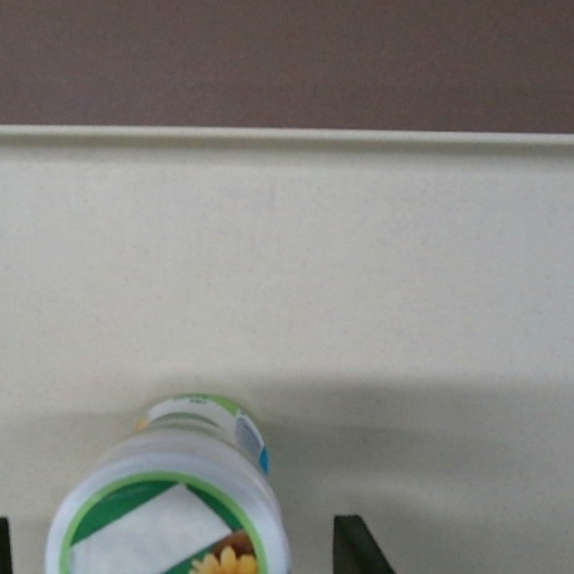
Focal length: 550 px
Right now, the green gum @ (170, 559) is 3.8cm from the gripper tips.
